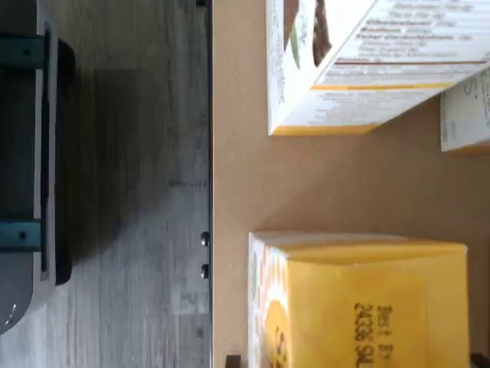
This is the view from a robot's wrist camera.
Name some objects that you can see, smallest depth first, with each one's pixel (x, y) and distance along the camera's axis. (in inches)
- white box: [334, 66], 5.1 in
- white box: [465, 107], 8.8 in

